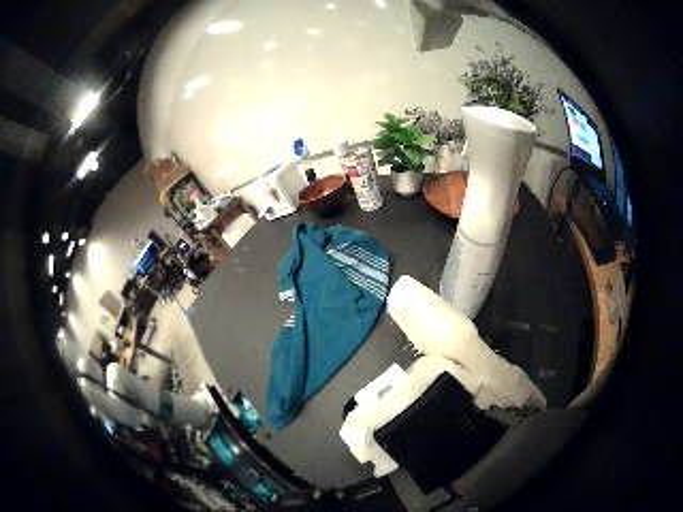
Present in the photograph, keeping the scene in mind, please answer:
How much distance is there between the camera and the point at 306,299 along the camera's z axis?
315mm

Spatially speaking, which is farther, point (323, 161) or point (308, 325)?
point (323, 161)

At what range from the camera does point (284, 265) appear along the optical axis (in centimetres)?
40.8

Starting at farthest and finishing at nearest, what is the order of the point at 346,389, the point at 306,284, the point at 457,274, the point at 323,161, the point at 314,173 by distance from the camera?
the point at 323,161
the point at 314,173
the point at 306,284
the point at 346,389
the point at 457,274

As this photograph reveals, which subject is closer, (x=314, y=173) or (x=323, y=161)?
(x=314, y=173)

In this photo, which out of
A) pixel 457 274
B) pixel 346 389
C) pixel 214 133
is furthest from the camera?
pixel 214 133

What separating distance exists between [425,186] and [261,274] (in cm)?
54.4

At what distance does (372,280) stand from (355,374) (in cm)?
16.3

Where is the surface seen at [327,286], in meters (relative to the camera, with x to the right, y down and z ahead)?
(-0.023, 0.064, 0.299)

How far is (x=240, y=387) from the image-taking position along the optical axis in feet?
0.762

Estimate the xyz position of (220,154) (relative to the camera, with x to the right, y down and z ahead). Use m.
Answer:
(-1.019, -0.844, 1.042)

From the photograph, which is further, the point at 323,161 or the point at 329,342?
the point at 323,161

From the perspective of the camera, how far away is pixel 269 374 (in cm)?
23.6

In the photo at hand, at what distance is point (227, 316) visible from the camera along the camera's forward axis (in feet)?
1.267

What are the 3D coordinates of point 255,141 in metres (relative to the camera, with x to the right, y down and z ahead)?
(-0.557, -0.730, 0.849)

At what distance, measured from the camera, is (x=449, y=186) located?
1.222ft

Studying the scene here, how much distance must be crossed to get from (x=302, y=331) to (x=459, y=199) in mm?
454

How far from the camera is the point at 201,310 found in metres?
0.453

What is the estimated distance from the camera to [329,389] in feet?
0.661

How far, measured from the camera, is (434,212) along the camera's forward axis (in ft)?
1.262

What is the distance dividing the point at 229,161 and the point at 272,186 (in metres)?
0.966

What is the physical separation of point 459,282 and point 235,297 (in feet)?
1.764

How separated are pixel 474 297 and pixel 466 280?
0.029m
